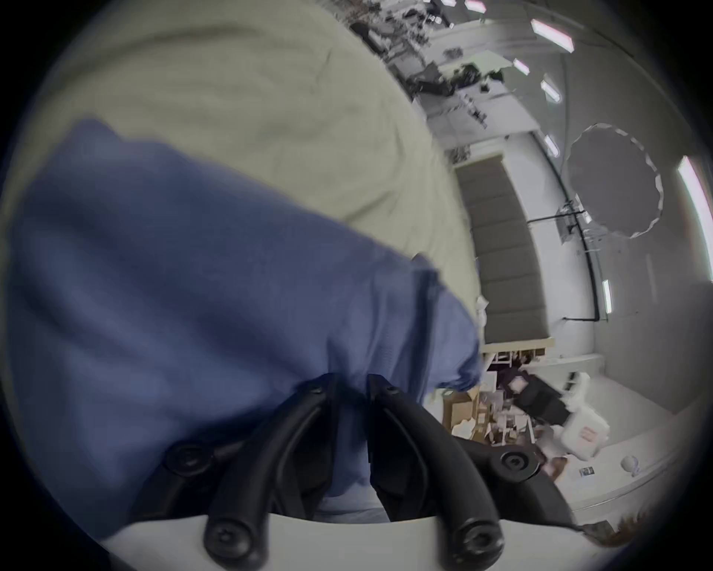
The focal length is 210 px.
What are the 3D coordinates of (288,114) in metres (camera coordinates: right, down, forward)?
(-0.052, -0.132, 0.121)

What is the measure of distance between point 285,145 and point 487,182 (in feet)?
4.334

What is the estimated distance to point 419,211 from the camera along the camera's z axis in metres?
0.340

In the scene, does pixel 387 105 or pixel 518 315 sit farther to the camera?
pixel 518 315

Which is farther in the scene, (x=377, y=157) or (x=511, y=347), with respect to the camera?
(x=511, y=347)

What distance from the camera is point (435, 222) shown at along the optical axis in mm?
437

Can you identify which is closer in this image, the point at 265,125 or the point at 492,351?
the point at 265,125

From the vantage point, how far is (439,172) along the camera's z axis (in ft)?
2.276

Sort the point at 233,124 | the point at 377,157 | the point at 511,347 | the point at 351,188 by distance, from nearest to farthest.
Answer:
the point at 233,124 → the point at 351,188 → the point at 377,157 → the point at 511,347

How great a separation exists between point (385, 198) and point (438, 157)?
833mm

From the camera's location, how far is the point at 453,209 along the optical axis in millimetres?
761

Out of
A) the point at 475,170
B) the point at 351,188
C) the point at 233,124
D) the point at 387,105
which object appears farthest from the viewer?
the point at 475,170

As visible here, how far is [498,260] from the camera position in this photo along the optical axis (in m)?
0.932

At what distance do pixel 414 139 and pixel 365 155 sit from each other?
0.388 m

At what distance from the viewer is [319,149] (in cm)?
14.9

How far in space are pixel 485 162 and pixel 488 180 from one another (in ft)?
0.482

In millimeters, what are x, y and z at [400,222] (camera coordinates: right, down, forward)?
(56, -83, 260)

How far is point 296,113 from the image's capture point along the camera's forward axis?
12.8 cm

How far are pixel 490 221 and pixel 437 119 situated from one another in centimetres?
274.9

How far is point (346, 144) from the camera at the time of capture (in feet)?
0.596

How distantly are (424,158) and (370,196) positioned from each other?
0.450m

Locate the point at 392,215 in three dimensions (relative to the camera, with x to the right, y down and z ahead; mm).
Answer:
(43, -86, 244)

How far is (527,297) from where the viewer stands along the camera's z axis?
81.5 cm
